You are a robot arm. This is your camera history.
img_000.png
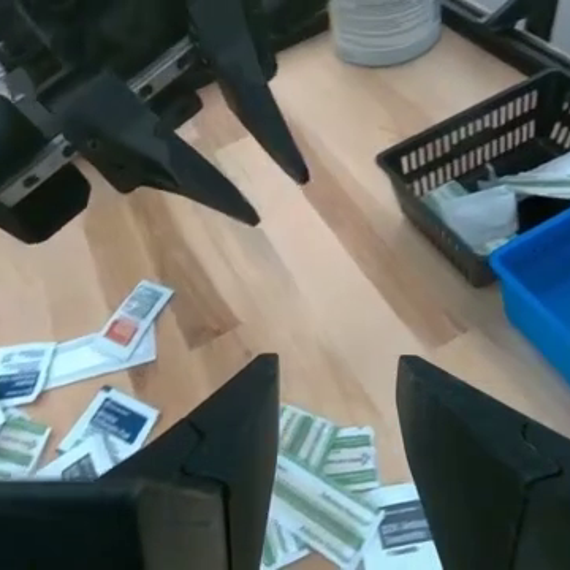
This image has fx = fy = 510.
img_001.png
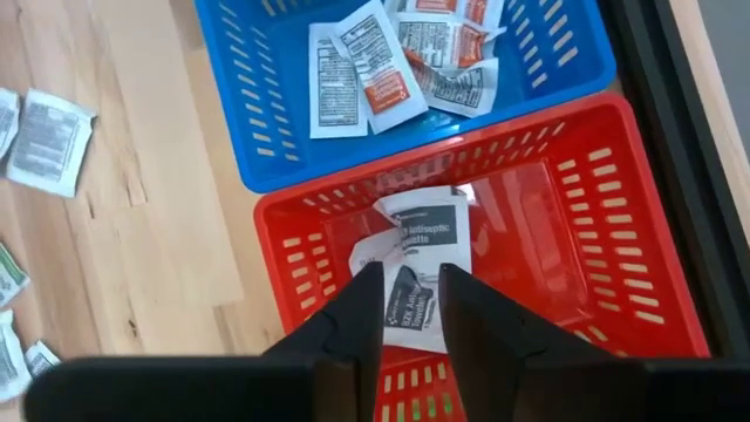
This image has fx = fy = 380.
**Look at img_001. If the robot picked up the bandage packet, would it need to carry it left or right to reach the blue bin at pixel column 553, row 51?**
Right.

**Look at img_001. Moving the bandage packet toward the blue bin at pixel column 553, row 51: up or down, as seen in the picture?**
Up.

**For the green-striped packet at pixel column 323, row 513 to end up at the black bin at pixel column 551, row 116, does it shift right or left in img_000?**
Right.

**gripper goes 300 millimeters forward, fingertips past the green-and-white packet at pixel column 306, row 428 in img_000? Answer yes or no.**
Yes.

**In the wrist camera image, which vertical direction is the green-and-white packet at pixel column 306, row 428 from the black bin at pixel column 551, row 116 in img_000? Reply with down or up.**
Down.

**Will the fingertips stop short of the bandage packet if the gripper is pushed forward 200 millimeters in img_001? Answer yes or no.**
No.

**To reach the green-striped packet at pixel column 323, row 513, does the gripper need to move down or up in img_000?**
Down.

